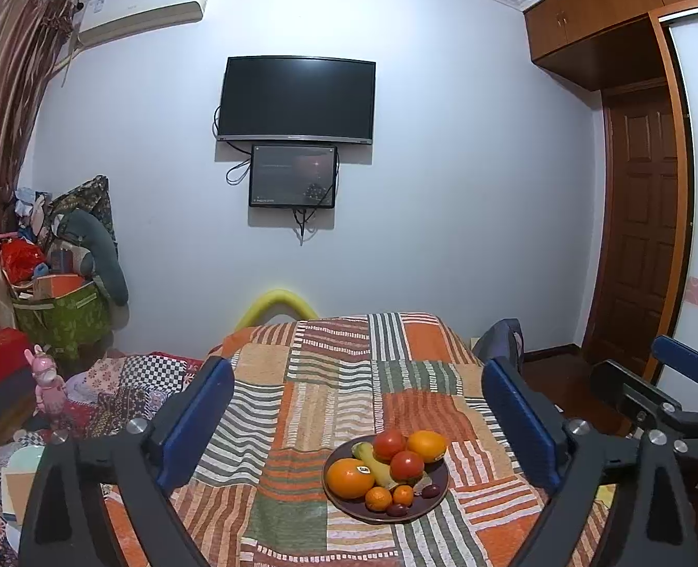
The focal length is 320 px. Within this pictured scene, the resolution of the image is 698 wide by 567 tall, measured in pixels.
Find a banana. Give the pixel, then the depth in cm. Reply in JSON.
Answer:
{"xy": [374, 465], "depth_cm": 42.4}

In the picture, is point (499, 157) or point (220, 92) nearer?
point (220, 92)

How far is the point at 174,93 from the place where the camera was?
1219 millimetres

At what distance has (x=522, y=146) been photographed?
5.089 feet

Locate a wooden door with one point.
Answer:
[643,227]

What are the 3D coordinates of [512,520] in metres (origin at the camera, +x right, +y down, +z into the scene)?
(0.221, 0.333, 0.305)

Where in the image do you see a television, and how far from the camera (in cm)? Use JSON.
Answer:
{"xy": [298, 99], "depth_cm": 127.2}

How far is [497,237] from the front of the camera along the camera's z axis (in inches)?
65.41

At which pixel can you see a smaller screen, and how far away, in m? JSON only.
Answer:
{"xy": [293, 175], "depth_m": 1.352}

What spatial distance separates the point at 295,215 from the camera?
147.7cm

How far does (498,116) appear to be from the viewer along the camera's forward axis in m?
1.487

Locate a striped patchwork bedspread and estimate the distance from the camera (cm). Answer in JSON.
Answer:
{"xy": [307, 403], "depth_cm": 61.3}

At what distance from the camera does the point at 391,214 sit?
1.542 metres

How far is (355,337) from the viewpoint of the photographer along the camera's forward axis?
33.58 inches

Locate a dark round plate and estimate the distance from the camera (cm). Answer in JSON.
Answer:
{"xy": [436, 498], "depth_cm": 36.7}

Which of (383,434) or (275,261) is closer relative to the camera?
(383,434)

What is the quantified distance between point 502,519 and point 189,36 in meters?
2.107

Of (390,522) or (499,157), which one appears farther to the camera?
(499,157)

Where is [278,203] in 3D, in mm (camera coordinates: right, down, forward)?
(-318, -356, 1376)

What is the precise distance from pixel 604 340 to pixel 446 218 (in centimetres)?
148.6

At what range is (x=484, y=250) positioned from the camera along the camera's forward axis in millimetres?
1666

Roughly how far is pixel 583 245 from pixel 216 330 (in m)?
2.399

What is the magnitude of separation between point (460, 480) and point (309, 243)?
4.180 ft
